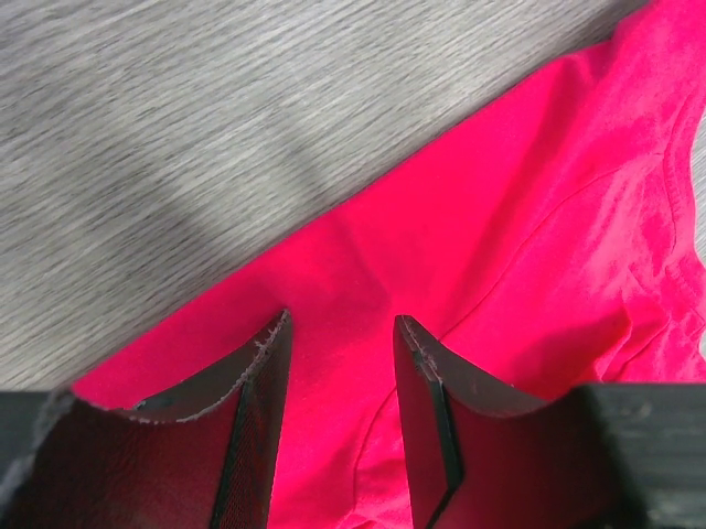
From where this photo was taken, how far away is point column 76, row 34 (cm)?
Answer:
About 10 cm.
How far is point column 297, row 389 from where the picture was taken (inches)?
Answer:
About 6 in.
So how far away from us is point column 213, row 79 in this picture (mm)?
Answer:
About 120 mm.
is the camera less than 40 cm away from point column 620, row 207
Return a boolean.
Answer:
True
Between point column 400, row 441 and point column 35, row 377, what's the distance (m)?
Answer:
About 0.13 m.
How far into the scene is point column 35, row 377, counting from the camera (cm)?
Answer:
About 12 cm.
